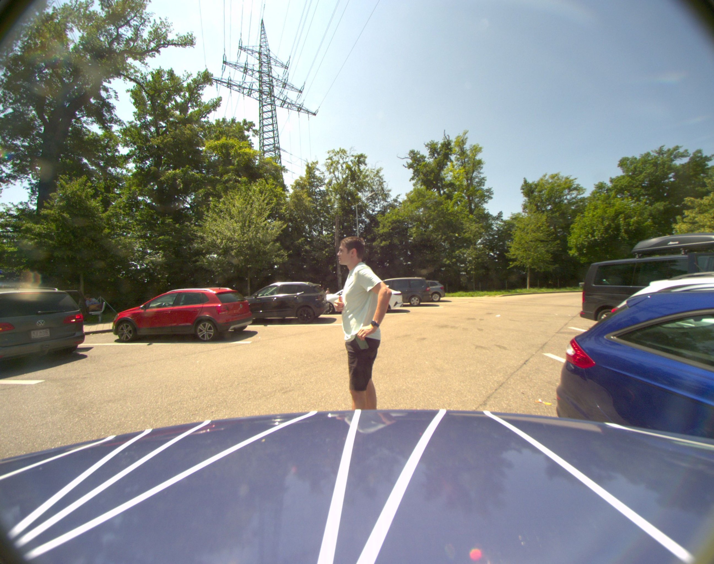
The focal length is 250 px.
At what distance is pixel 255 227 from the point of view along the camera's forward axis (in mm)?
17183

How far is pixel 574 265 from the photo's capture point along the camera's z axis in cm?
3685

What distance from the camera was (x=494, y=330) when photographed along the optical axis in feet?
26.2

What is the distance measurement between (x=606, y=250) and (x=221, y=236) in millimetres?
34257

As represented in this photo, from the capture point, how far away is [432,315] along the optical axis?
454 inches

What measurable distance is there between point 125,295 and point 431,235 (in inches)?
1158

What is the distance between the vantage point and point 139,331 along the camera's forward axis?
704cm

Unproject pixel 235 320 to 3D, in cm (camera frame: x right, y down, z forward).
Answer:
(-359, 103, 731)

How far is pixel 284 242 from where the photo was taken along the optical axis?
23.1 metres

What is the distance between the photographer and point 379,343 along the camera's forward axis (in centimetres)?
199

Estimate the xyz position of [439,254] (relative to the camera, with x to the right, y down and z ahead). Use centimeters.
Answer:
(862, -323, 2675)

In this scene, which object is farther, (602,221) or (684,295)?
(602,221)

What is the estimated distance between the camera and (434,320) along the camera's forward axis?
33.2 feet

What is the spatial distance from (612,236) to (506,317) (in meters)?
23.1

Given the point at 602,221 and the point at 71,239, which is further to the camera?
the point at 602,221

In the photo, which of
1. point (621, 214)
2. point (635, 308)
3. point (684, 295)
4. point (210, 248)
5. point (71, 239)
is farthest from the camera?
point (621, 214)

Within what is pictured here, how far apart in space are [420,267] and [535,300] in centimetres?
1313

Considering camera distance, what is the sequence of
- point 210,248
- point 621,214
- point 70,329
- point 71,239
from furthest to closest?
point 621,214 > point 210,248 > point 71,239 > point 70,329

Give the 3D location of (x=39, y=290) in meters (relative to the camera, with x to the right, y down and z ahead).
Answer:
(-19.52, 0.32, 15.35)

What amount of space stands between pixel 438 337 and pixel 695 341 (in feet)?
20.0

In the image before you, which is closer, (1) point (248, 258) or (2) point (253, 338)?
(2) point (253, 338)

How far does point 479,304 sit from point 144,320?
1623 centimetres

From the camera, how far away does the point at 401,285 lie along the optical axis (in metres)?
14.8
